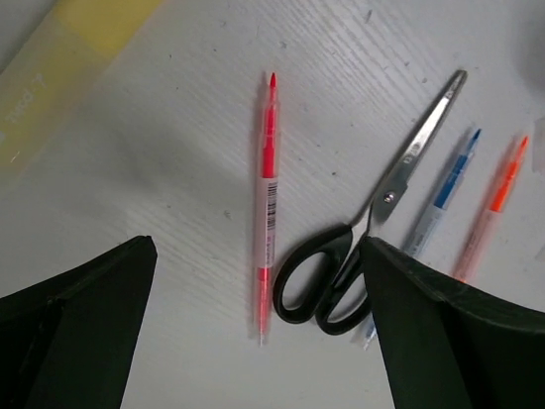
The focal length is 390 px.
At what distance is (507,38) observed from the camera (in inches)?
7.39

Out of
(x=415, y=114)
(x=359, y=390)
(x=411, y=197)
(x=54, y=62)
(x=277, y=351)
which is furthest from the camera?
(x=359, y=390)

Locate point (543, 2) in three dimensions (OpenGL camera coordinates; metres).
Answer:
(0.131, 0.098, -0.185)

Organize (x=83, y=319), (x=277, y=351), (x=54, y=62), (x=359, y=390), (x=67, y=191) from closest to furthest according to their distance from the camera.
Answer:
(x=83, y=319)
(x=54, y=62)
(x=67, y=191)
(x=277, y=351)
(x=359, y=390)

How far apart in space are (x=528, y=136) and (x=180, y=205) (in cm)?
19.4

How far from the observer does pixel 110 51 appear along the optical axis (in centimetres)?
13.6

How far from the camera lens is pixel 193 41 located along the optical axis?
15.2cm

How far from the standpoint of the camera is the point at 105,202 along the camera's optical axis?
16.9cm

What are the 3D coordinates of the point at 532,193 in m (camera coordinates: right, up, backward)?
(0.159, 0.007, -0.235)

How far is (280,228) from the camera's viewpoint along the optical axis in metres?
0.198

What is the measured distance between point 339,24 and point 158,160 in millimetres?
97

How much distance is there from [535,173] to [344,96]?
138mm

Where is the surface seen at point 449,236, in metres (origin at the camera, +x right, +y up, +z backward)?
(0.106, -0.019, -0.231)

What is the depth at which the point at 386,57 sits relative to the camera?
175mm

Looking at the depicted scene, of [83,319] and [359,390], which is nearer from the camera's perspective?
[83,319]

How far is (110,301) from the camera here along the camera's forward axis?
10.9 centimetres

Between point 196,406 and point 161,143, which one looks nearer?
point 161,143

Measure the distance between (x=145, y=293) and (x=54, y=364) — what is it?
57mm

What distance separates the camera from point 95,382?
0.332 ft

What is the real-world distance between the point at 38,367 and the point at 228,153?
0.115 metres

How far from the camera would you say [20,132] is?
140 millimetres

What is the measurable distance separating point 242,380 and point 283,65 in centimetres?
18.1

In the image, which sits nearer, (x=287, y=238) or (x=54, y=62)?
(x=54, y=62)
